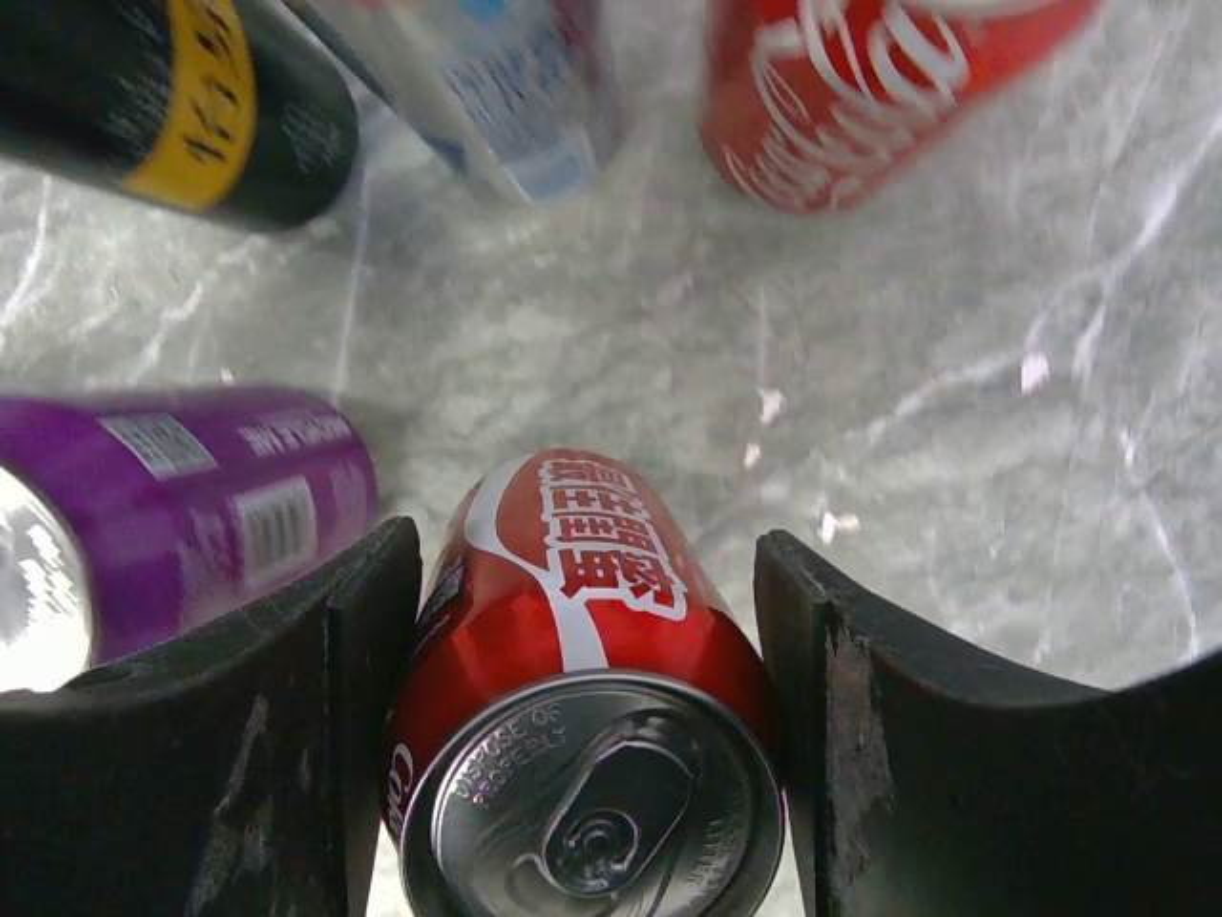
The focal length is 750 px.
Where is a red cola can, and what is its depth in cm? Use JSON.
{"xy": [583, 725], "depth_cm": 9.5}
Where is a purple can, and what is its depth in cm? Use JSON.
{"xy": [159, 511], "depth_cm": 13.2}
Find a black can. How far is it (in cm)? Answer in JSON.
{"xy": [193, 106], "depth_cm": 14.1}
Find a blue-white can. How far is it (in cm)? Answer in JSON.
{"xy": [503, 85], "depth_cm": 12.9}
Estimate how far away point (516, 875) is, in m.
0.096
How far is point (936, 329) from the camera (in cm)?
21.9
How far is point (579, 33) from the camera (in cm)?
13.4
